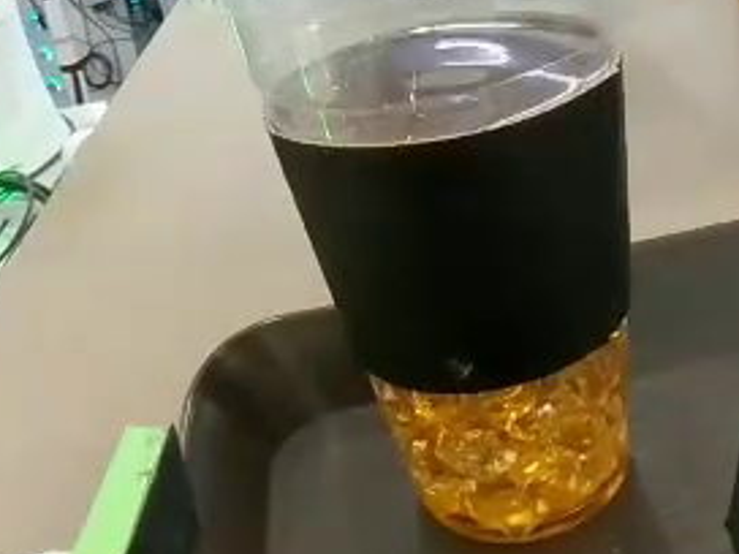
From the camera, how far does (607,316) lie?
20.5 cm

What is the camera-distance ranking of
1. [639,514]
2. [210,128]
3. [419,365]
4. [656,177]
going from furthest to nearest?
1. [210,128]
2. [656,177]
3. [639,514]
4. [419,365]

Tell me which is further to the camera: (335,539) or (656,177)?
(656,177)

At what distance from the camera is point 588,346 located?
0.205 metres

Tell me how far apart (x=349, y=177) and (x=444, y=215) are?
0.062ft

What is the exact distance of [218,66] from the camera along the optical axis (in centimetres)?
63.6

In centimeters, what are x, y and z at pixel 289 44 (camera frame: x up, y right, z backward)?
(4.0, -1.4, -16.8)

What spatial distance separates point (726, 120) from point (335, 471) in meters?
0.257

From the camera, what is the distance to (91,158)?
53.5 centimetres

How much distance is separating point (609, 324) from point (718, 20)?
396mm

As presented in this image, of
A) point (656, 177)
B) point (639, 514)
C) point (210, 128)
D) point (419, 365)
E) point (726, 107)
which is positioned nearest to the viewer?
point (419, 365)

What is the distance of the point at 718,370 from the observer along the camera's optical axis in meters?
0.276

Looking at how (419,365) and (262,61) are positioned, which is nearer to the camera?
(262,61)

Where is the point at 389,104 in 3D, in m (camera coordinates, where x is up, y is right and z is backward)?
(0.030, 0.003, -0.169)

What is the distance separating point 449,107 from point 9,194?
2.503ft

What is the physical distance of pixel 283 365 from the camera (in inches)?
11.69

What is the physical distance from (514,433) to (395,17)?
3.83 inches

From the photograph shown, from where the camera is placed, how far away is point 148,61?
0.675m

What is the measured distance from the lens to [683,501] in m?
0.236

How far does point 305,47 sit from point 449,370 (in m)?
0.074

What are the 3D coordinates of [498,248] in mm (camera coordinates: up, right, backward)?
(5, 24, -183)

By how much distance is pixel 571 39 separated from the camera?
0.559 ft

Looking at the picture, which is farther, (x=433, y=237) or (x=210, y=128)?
(x=210, y=128)
